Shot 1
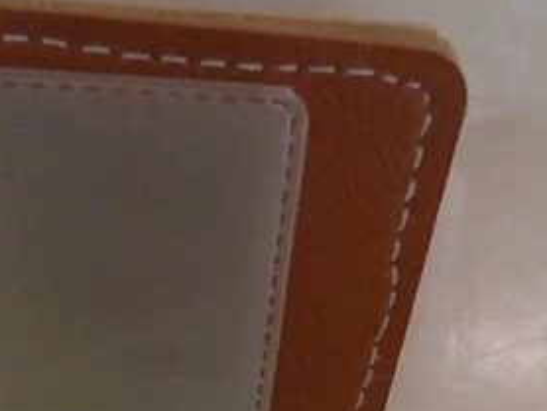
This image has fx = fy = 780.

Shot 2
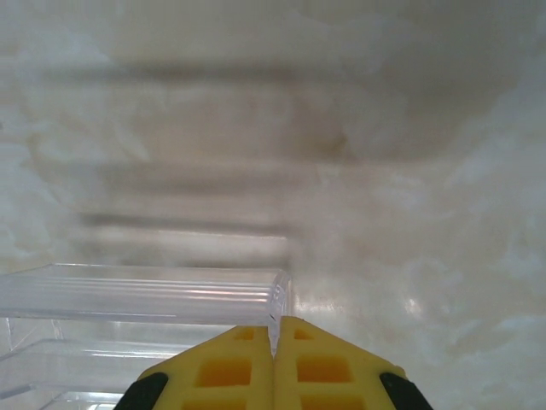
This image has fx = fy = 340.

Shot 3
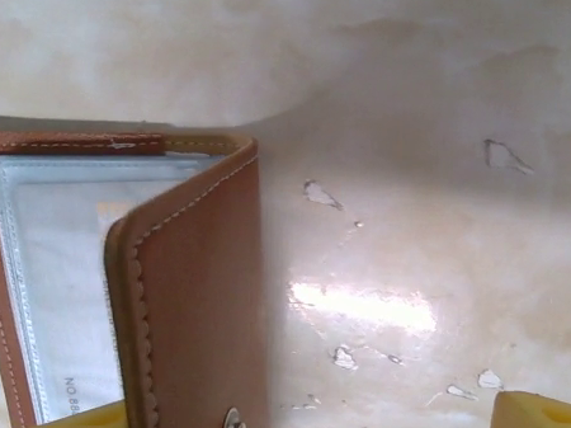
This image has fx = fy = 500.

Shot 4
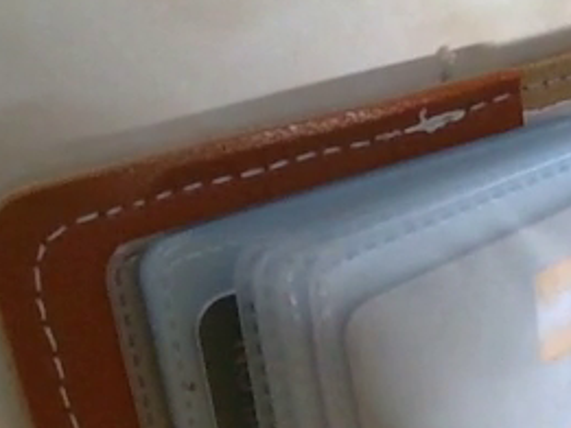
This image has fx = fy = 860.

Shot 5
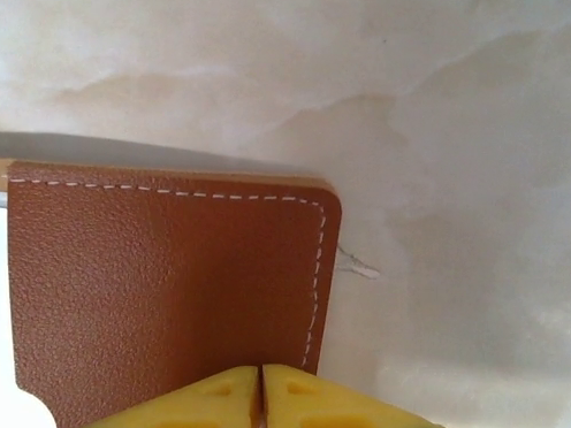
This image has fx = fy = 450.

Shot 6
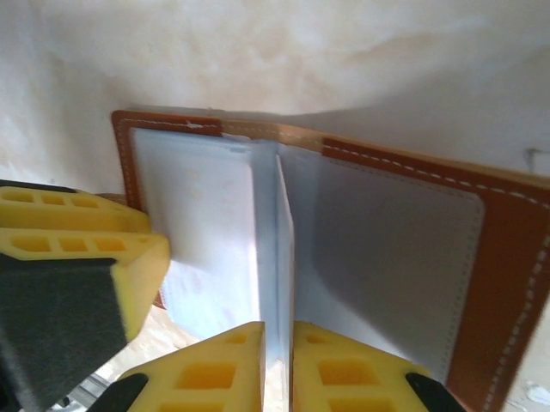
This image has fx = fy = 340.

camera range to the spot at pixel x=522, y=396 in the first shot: 3.9 inches
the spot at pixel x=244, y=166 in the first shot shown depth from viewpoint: 2.9 inches
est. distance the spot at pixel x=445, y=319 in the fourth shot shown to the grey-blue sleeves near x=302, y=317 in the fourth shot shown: 0.6 inches
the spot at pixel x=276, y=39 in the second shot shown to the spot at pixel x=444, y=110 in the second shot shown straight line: 2.8 inches
